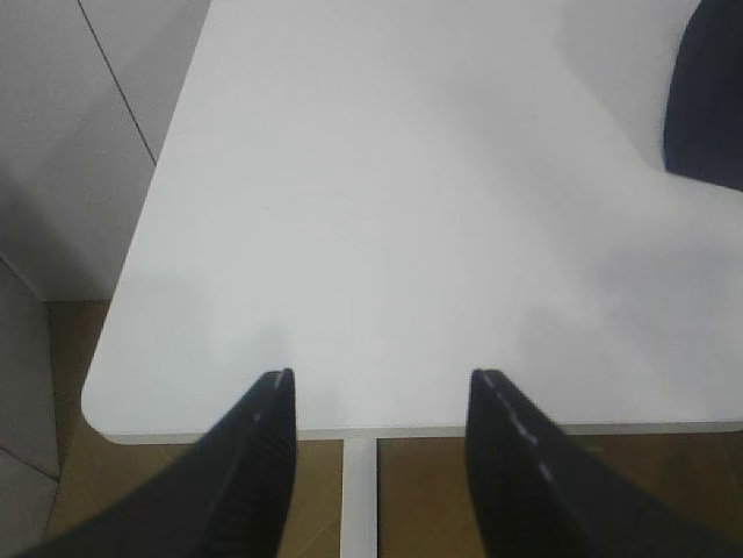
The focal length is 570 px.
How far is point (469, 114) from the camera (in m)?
0.484
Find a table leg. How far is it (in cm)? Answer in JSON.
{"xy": [361, 501], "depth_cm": 98.4}
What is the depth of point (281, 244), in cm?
40.5
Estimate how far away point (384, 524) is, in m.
1.044
